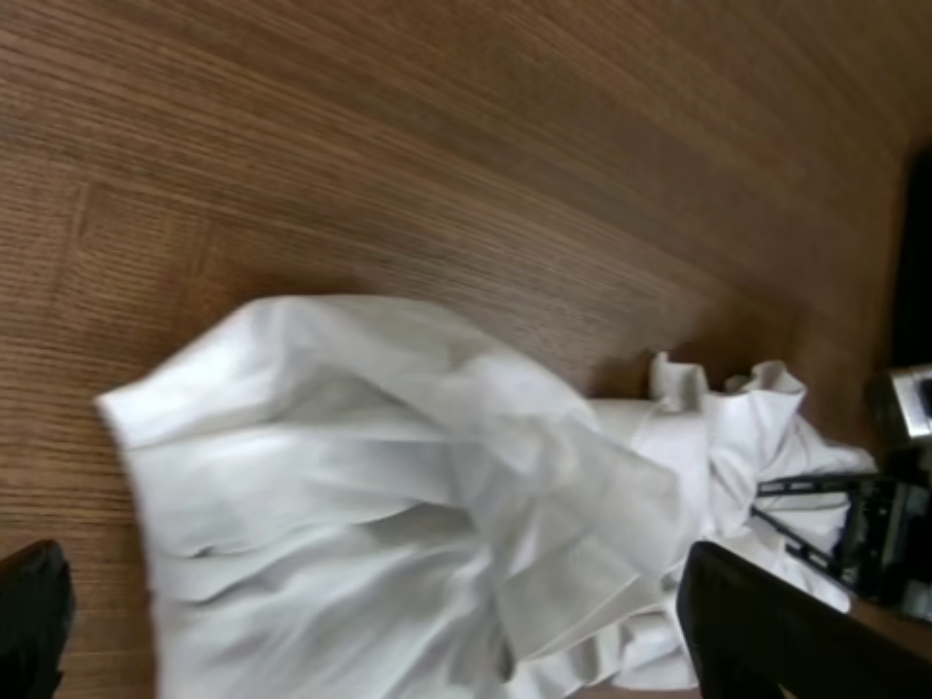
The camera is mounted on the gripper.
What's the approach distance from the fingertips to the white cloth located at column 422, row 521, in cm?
11.6
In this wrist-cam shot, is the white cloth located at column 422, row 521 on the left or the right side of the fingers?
right
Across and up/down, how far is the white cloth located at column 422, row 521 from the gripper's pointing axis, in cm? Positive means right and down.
1.6, 9.1
